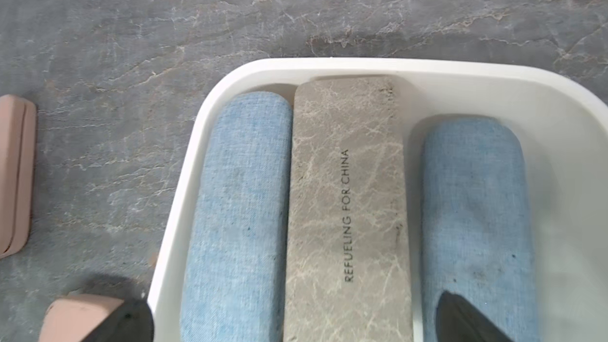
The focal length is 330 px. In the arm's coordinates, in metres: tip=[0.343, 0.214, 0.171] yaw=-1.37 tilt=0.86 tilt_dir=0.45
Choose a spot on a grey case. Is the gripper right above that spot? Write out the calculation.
Grey case: pixel (349, 235)
Going straight down, the gripper lands at: (340, 290)
Error right in the image ≈ 0.006 m
Error up in the image ≈ 0.025 m
Image right, in the arm's axes = (cos(yaw), sin(yaw)) = (cos(-1.37), sin(-1.37)) = (0.199, -0.980)
Image up, in the arm's axes = (-sin(yaw), cos(yaw)) = (0.980, 0.199)
Move = error right × image right + error up × image up = 0.006 × (0.199, -0.980) + 0.025 × (0.980, 0.199) = (0.026, -0.001) m
New position = tip + move = (0.343, 0.214) + (0.026, -0.001) = (0.369, 0.213) m
Length of the move = √(0.026² + (-0.001)²) = 0.026 m
Lined up (within 0.02 m)? 0.026 ≥ 0.02, so no
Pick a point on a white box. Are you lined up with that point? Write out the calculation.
White box: pixel (592, 149)
Going straight down, the gripper lands at: (340, 290)
Error right in the image ≈ 0.130 m
Error up in the image ≈ 0.062 m
Image right, in the arm's axes = (cos(yaw), sin(yaw)) = (cos(-1.37), sin(-1.37)) = (0.199, -0.980)
Image up, in the arm's axes = (-sin(yaw), cos(yaw)) = (0.980, 0.199)
Move = error right × image right + error up × image up = 0.130 × (0.199, -0.980) + 0.062 × (0.980, 0.199) = (0.087, -0.115) m
New position = tip + move = (0.343, 0.214) + (0.087, -0.115) = (0.430, 0.099) m
Length of the move = √(0.087² + (-0.115)²) = 0.144 m
Lined up (within 0.02 m)? 0.144 ≥ 0.02, so no
